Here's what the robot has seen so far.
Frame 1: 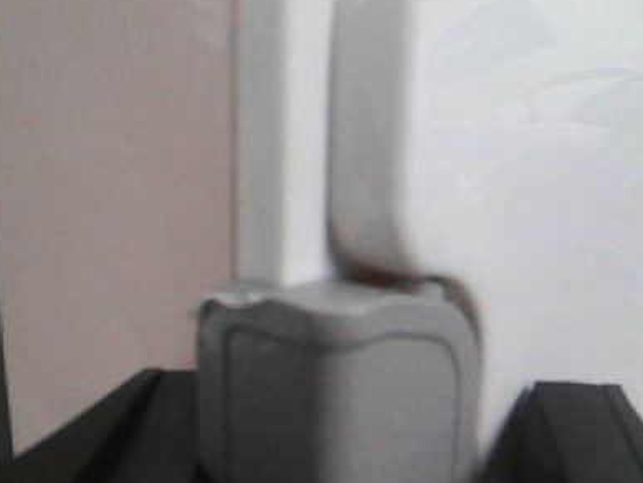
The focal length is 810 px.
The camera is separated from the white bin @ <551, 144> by 0.111 metres.
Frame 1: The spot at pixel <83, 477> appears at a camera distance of 0.086 metres.
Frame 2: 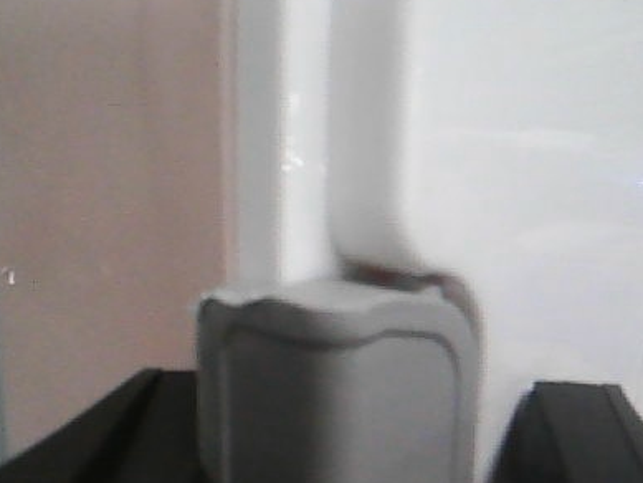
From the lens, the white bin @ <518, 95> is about 0.110 metres away.
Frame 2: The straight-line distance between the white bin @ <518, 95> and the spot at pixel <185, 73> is 0.044 metres.
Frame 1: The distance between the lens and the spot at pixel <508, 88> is 0.101 metres.
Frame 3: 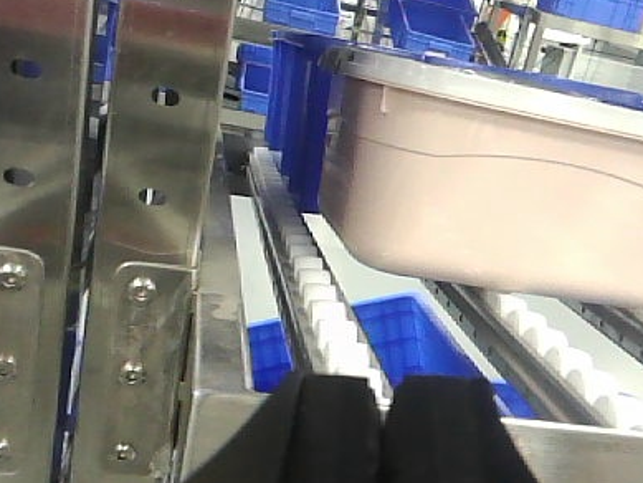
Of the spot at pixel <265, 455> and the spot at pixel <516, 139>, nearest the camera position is the spot at pixel <265, 455>.
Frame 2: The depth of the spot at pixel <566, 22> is 0.115 metres.
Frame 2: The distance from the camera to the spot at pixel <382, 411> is 0.091 metres.
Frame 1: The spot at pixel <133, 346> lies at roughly 0.131 metres from the camera.
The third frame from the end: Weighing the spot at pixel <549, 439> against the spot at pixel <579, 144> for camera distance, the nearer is the spot at pixel <549, 439>.
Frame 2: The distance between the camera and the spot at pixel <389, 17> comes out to 0.094 metres.
